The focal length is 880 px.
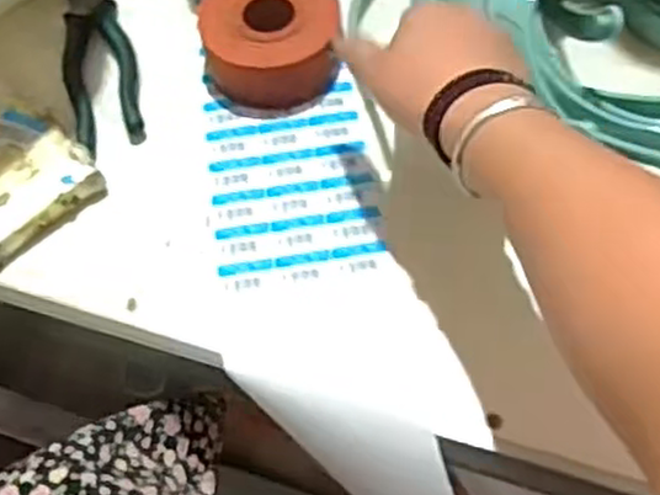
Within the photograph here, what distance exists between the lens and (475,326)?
0.618 meters

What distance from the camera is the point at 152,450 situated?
58.2cm

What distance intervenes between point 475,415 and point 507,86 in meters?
0.187

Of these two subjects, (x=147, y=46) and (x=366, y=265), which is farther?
(x=147, y=46)

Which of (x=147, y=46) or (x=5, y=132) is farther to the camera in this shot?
(x=147, y=46)

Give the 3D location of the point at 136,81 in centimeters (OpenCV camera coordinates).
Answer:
(-14.1, -12.0, 62.7)

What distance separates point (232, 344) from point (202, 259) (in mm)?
65

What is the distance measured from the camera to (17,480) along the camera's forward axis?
1.636 feet

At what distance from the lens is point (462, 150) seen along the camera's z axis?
42.6 centimetres

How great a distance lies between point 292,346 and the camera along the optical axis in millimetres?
525

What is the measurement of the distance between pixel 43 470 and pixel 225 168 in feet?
0.721

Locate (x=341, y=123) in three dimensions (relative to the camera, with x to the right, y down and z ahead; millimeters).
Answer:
(8, -87, 609)

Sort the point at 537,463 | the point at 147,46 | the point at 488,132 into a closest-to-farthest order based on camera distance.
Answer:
the point at 488,132
the point at 537,463
the point at 147,46

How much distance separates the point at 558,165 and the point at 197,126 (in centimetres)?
30.8

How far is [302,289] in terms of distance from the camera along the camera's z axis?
1.772ft

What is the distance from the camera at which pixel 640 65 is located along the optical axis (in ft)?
2.046

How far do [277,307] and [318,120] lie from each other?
0.484ft

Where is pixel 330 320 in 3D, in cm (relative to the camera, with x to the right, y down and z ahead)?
(0.0, 4.3, 53.0)

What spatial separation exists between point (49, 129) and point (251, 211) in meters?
0.148

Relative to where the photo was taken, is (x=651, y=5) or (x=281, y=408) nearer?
(x=281, y=408)

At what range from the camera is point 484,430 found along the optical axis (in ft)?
1.636

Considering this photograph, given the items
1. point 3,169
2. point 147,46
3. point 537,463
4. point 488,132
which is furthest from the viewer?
point 147,46

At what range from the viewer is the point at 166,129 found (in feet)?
2.001
